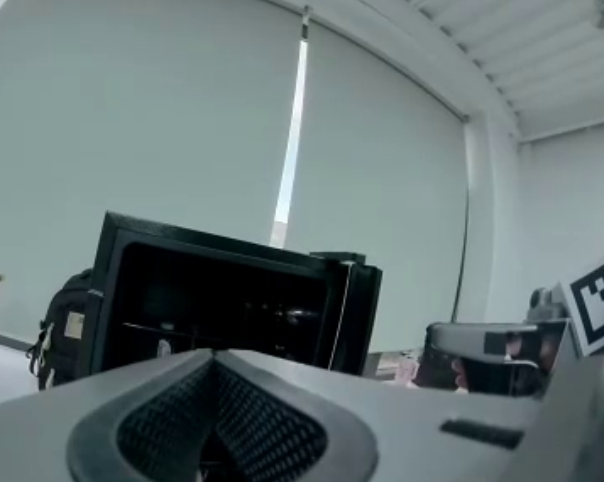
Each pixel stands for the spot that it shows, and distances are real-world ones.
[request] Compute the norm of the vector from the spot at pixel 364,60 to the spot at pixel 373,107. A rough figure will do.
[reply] 38 cm.
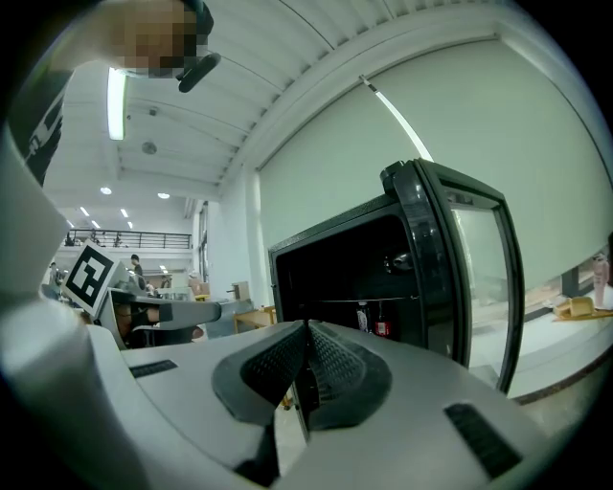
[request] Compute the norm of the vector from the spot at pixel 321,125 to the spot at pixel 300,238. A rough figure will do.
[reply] 156 cm.
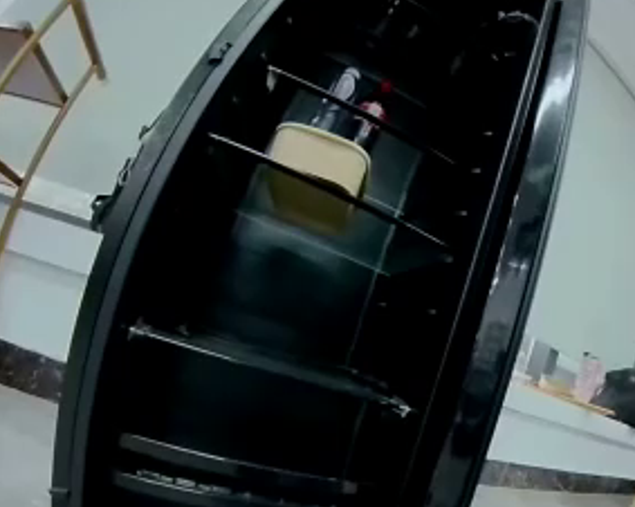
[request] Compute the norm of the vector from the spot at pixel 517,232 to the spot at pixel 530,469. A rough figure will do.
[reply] 114 cm.
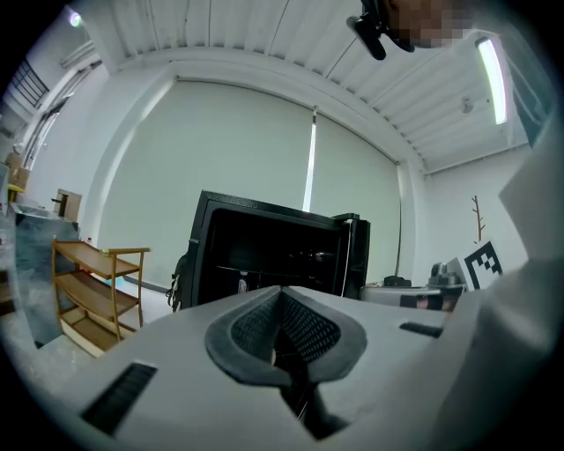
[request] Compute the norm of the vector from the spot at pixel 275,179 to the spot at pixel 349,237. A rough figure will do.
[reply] 93 cm.
